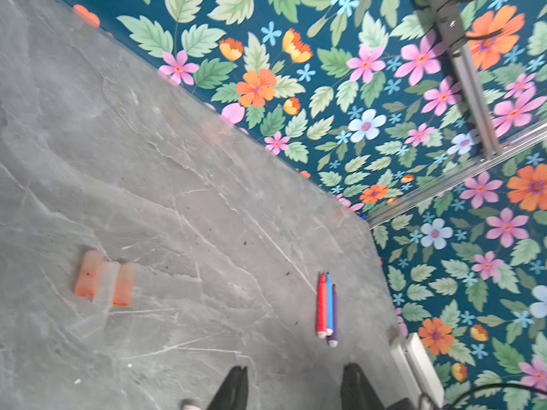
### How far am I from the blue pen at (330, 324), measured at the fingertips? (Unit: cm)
The blue pen at (330, 324) is 43.9 cm away.

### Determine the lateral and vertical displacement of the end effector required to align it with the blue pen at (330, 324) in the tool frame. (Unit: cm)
It's 6.2 cm to the right and 30.1 cm down in the gripper's frame.

